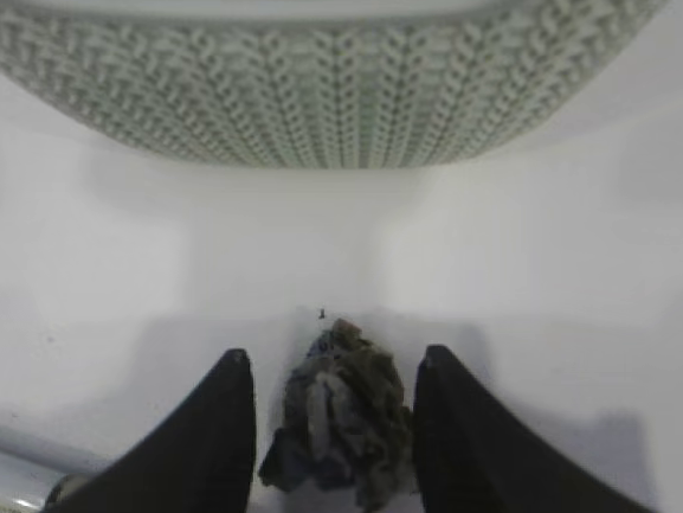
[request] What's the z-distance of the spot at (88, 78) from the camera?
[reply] 10.2 cm
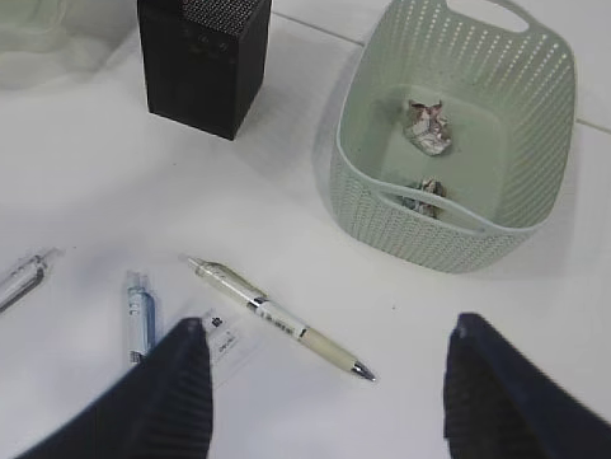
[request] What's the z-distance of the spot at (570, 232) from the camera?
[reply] 49.1 cm
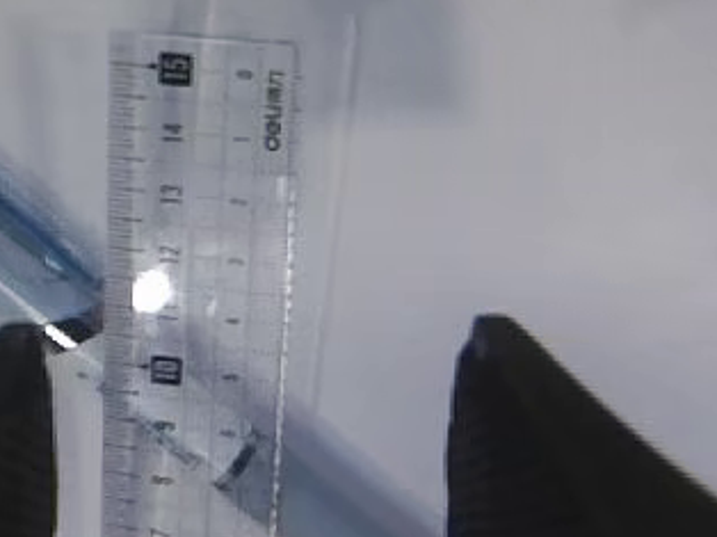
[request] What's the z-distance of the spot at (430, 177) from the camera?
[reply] 18.7 cm
